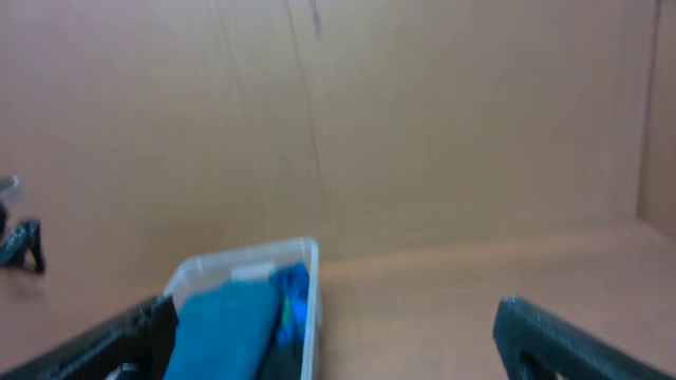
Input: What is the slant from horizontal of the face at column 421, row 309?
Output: about 0°
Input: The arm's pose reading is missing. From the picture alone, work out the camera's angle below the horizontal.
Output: about 23°
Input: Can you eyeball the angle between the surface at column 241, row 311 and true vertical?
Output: about 85°
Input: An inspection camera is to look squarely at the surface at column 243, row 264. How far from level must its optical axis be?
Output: about 10°
